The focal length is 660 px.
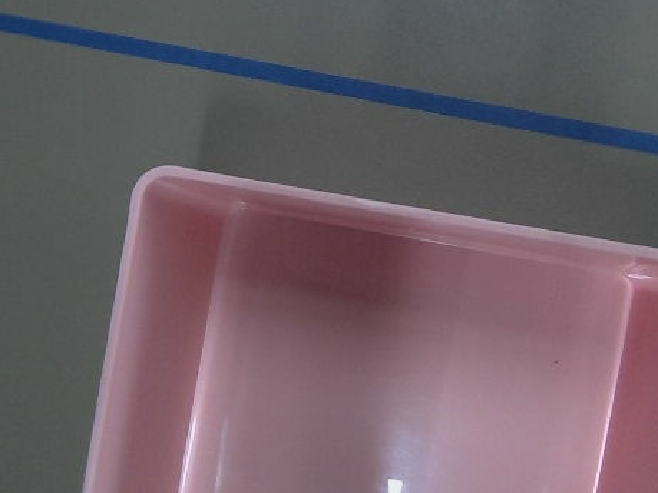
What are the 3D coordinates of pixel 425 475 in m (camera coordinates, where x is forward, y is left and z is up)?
(0.358, -0.052, -0.124)

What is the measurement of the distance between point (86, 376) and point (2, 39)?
20.2 centimetres

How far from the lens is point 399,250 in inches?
14.11

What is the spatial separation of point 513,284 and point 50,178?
0.268 meters

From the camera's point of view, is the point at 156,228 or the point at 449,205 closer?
the point at 156,228

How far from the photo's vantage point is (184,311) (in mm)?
335

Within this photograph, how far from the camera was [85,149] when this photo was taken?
15.09 inches

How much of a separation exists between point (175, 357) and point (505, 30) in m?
0.243

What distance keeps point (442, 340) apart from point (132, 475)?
0.168 metres

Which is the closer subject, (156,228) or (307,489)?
(156,228)

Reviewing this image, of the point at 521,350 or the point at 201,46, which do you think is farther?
the point at 201,46

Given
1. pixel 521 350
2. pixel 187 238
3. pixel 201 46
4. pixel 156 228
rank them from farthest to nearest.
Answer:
pixel 201 46, pixel 521 350, pixel 187 238, pixel 156 228

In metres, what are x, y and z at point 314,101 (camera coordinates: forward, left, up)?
(0.366, 0.008, 0.081)

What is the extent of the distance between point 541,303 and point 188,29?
0.246 metres

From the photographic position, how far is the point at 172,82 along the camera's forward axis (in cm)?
37.6

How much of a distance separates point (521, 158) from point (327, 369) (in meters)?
0.155

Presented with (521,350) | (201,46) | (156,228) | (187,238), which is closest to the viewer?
(156,228)

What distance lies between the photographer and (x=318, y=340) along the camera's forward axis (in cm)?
36.4

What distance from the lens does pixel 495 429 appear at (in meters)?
0.353

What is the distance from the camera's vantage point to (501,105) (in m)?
0.354

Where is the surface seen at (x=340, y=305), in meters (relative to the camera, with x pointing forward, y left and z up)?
(0.363, -0.006, -0.033)

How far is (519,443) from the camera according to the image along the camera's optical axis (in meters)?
0.352

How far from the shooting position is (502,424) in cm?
35.3
